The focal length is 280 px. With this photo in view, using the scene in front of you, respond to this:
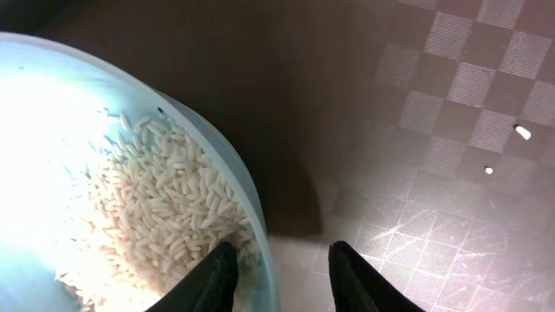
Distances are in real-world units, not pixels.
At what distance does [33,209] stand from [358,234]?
0.12 meters

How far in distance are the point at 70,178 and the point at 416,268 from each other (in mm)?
134

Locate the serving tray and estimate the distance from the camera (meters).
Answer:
[451,148], 0.097 meters

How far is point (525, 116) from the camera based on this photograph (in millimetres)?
92

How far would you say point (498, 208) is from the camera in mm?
99

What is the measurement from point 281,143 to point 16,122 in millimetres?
87

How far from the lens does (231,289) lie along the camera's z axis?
0.09 m

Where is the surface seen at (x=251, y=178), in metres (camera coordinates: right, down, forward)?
(-0.011, 0.008, 0.104)

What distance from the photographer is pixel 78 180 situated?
0.10m

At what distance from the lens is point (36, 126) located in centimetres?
9.4

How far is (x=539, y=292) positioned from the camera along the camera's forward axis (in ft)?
0.34

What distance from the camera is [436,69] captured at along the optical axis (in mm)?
92

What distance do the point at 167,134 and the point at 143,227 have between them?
1.36 inches

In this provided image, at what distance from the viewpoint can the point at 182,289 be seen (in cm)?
6.2

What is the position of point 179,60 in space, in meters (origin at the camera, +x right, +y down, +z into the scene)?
(-0.036, -0.034, 0.100)
